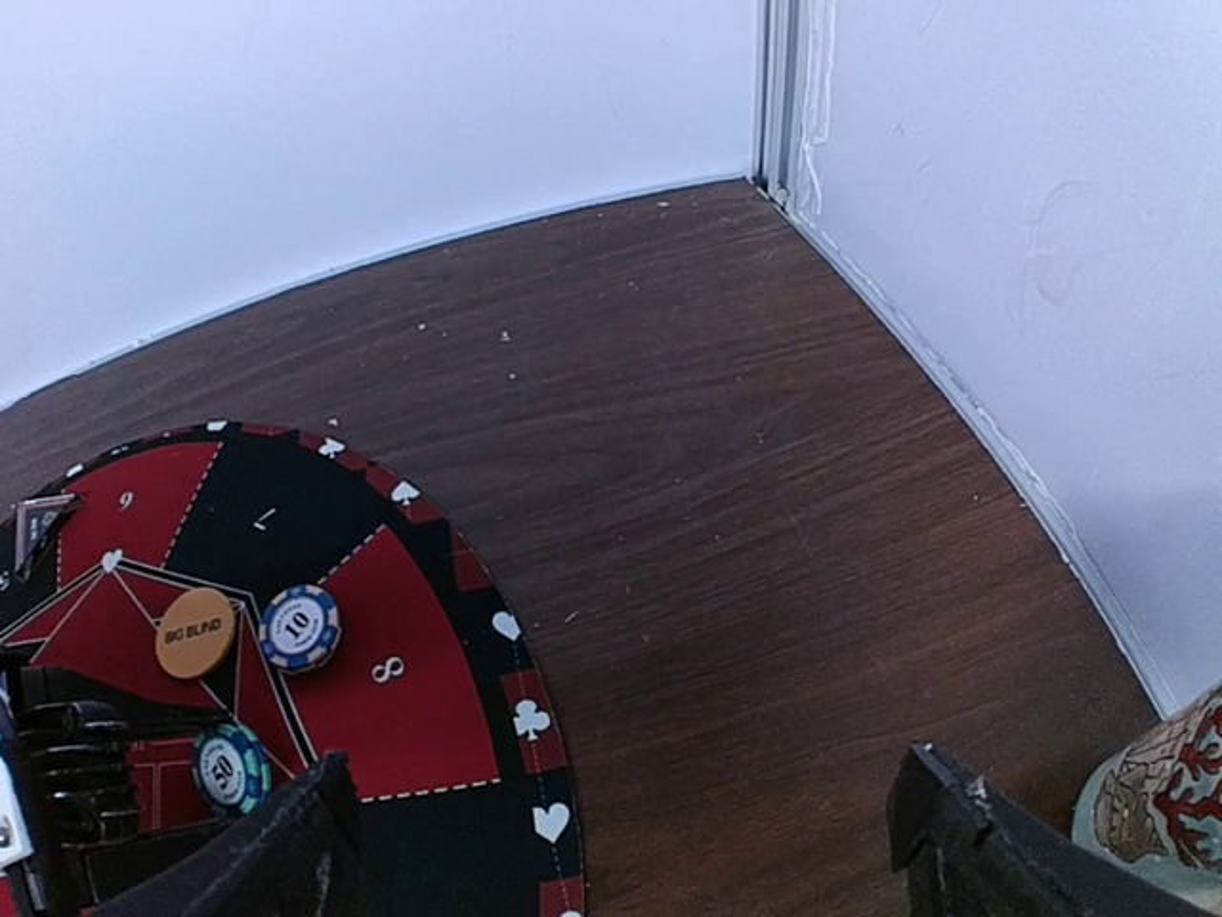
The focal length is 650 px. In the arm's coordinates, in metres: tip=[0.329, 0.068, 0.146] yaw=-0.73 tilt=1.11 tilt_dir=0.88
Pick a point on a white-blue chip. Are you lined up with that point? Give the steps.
White-blue chip: at (298, 631)
Where the gripper would land if lowered vertically: (664, 860)
Gap right in the image ≈ -0.152 m
Gap up in the image ≈ 0.086 m
Image right, in the arm's axes = (cos(yaw), sin(yaw)) = (cos(-0.73), sin(-0.73)) = (0.745, -0.667)
Image up, in the arm's axes = (-sin(yaw), cos(yaw)) = (0.667, 0.745)
Move = gap right × image right + gap up × image up = -0.152 × (0.745, -0.667) + 0.086 × (0.667, 0.745) = (-0.056, 0.165) m
Goal = tip + move = (0.329, 0.068) + (-0.056, 0.165) = (0.273, 0.233) m
Distance to move = √((-0.056)² + 0.165²) = 0.174 m
Lined up (within 0.02 m)? 0.174 ≥ 0.02, so no
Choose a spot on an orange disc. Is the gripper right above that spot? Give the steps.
Orange disc: at (197, 629)
Where the gripper would land if lowered vertically: (664, 860)
Gap right in the image ≈ -0.215 m
Gap up in the image ≈ 0.086 m
Image right, in the arm's axes = (cos(yaw), sin(yaw)) = (cos(-0.73), sin(-0.73)) = (0.745, -0.667)
Image up, in the arm's axes = (-sin(yaw), cos(yaw)) = (0.667, 0.745)
Move = gap right × image right + gap up × image up = -0.215 × (0.745, -0.667) + 0.086 × (0.667, 0.745) = (-0.103, 0.207) m
Goal = tip + move = (0.329, 0.068) + (-0.103, 0.207) = (0.226, 0.275) m
Distance to move = √((-0.103)² + 0.207²) = 0.231 m
Lined up (within 0.02 m)? 0.231 ≥ 0.02, so no
